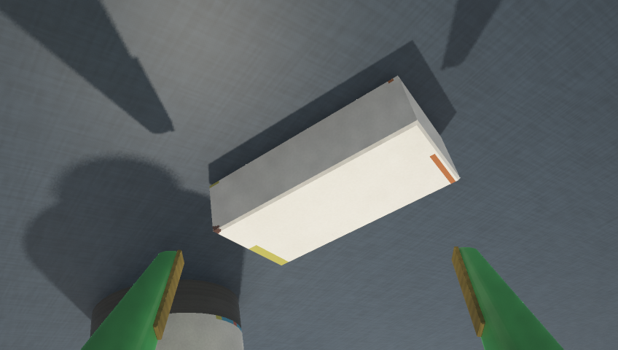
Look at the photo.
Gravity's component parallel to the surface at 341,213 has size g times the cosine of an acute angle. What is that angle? Roughly 90°.
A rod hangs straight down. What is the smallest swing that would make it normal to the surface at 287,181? Roughly 90°.
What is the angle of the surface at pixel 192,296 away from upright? Roughly 0°.
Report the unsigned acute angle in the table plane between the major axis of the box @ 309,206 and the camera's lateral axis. Roughly 33°.
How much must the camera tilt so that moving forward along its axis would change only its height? Roughly 54°.
